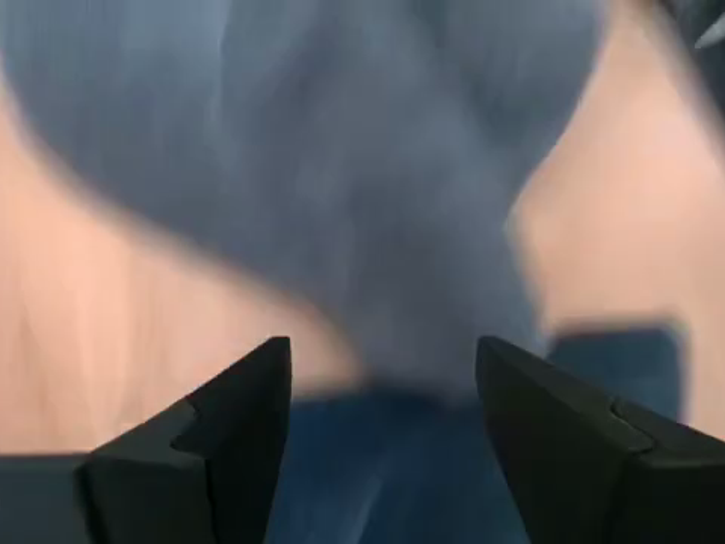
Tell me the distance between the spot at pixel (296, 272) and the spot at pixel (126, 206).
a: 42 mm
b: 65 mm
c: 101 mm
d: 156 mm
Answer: b
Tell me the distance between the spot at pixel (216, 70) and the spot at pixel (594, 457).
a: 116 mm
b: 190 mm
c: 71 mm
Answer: b
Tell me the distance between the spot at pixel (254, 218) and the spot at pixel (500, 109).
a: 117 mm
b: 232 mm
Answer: a
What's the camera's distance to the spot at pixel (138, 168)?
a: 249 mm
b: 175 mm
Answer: b
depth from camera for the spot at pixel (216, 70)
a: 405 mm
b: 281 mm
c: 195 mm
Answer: c
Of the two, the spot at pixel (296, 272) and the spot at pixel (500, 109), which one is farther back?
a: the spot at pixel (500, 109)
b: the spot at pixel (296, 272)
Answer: a
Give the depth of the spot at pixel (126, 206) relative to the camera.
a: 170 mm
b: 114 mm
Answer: a
